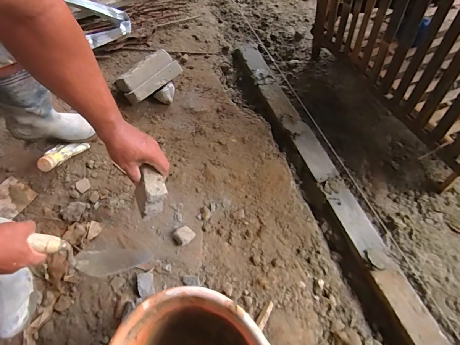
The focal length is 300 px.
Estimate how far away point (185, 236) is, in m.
0.77
